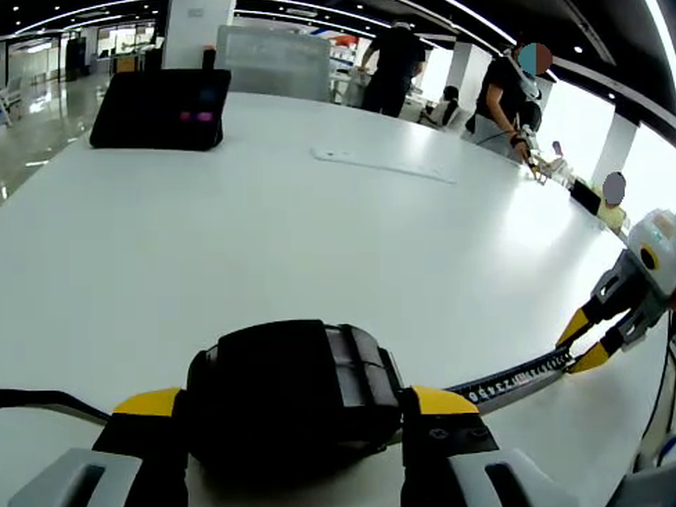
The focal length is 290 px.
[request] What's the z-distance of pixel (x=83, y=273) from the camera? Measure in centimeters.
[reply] I'd estimate 17 cm.
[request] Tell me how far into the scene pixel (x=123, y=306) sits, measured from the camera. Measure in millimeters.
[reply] Its depth is about 166 mm.
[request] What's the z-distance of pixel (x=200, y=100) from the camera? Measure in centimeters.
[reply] 38 cm.
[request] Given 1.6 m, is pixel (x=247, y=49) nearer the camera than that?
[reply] Yes.
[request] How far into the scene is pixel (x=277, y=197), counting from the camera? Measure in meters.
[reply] Around 0.34 m.
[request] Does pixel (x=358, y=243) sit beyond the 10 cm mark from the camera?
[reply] Yes.
